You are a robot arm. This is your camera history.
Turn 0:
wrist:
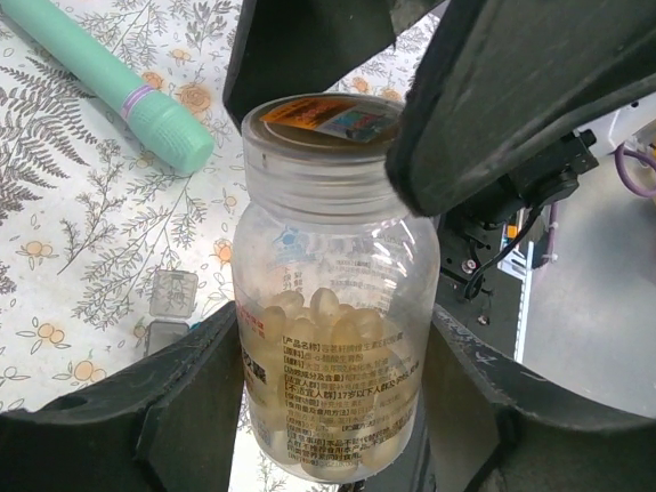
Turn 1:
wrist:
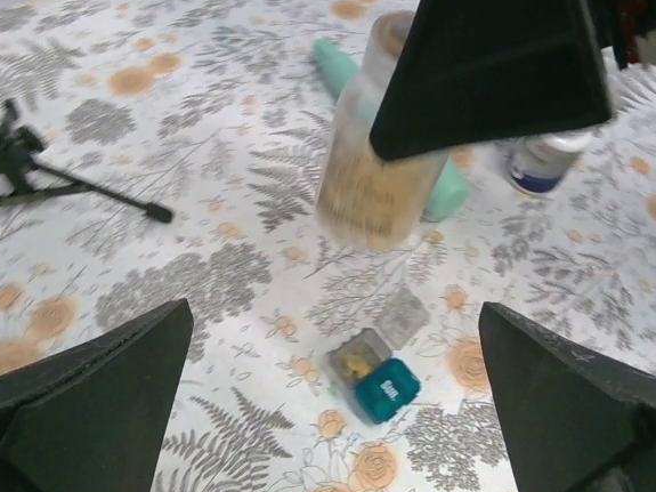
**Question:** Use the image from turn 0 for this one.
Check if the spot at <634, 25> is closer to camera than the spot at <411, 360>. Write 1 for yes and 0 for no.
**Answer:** 1

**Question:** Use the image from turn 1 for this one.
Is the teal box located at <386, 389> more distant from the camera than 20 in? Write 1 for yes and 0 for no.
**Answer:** 0

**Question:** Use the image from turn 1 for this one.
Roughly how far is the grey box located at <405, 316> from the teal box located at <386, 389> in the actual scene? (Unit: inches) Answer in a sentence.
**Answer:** The grey box located at <405, 316> and the teal box located at <386, 389> sit about 2.8 in from each other.

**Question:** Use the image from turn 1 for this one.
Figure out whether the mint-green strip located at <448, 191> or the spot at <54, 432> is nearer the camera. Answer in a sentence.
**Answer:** Measured from the camera, the closer of the spot at <54, 432> and the mint-green strip located at <448, 191> is the spot at <54, 432>.

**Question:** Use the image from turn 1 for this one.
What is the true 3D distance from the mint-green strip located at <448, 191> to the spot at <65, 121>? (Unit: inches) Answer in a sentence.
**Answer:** The mint-green strip located at <448, 191> and the spot at <65, 121> are 13.7 in apart.

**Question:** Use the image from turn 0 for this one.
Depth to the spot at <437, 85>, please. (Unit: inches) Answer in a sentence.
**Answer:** The spot at <437, 85> has a depth from the camera of 2.6 in.

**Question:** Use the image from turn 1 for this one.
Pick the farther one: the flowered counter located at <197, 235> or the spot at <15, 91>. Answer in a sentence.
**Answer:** Of the flowered counter located at <197, 235> and the spot at <15, 91>, the one with the larger depth is the spot at <15, 91>.

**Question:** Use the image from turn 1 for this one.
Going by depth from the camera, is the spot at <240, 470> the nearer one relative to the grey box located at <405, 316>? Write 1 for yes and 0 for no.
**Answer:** 1

